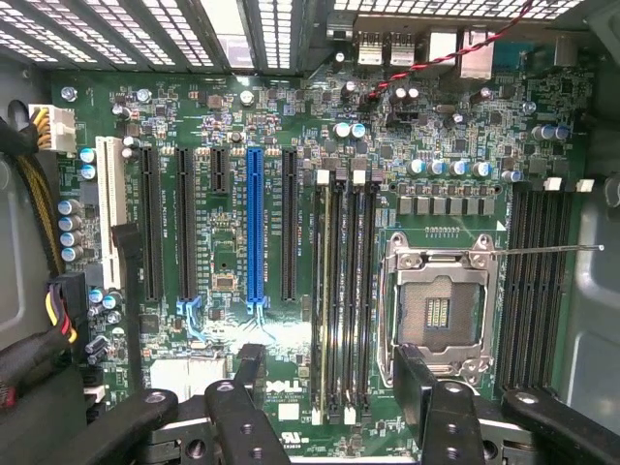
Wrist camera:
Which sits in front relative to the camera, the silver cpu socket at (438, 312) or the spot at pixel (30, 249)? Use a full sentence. Looking at the silver cpu socket at (438, 312) and the spot at pixel (30, 249), the camera sits closer to the spot at pixel (30, 249).
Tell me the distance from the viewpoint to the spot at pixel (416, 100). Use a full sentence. Along the camera's viewing axis, the spot at pixel (416, 100) is 229 millimetres out.
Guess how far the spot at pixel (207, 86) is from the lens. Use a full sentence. In camera coordinates, the spot at pixel (207, 86) has a depth of 222 millimetres.
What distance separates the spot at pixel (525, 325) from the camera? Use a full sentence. From the viewpoint of this photo, the spot at pixel (525, 325) is 253 millimetres away.
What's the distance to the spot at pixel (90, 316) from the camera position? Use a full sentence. The spot at pixel (90, 316) sits 229 millimetres from the camera.
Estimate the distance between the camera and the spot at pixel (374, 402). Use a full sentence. The spot at pixel (374, 402) has a depth from the camera of 257 millimetres.
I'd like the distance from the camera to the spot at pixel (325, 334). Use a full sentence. In this image, the depth of the spot at pixel (325, 334) is roughly 245 millimetres.
